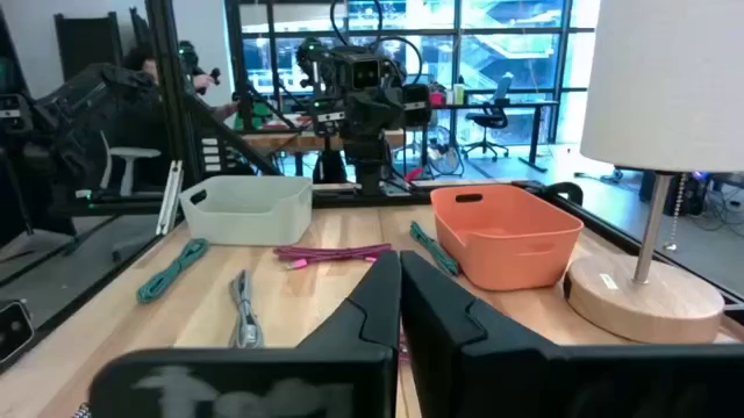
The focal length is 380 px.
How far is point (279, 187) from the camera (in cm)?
70.7
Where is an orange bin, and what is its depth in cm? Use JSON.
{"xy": [528, 249], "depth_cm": 42.7}
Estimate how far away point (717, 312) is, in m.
0.35
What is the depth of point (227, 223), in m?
0.58
